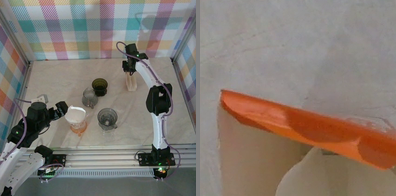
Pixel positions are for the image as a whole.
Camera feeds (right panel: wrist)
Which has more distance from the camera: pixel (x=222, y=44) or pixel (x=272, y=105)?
Out of pixel (x=272, y=105) and pixel (x=222, y=44), the one further from the camera is pixel (x=222, y=44).
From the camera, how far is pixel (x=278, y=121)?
From the viewpoint of this photo, pixel (x=278, y=121) is 94 millimetres away.
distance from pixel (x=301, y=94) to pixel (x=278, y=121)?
The distance from pixel (x=301, y=94) to pixel (x=278, y=121) is 133 millimetres.
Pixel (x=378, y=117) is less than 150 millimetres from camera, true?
Nope.
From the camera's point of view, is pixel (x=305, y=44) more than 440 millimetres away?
Nope.
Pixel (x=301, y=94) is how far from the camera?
Pixel (x=301, y=94) is at a depth of 226 millimetres.
